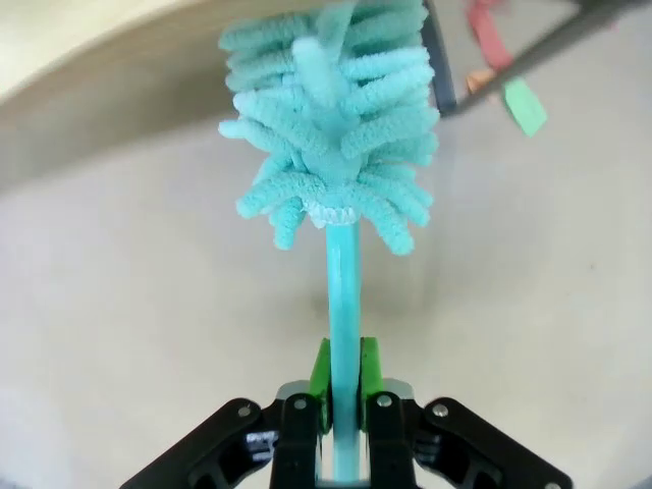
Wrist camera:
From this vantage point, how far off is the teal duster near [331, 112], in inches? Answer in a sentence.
It's 3.9 inches away.
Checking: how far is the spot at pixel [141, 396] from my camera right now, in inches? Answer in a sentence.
It's 10.4 inches away.
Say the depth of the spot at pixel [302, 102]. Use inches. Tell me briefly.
Somewhere near 3.9 inches.
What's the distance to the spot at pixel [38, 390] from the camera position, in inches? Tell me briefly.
Approximately 11.2 inches.
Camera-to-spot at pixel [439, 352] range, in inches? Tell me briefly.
About 9.0 inches.
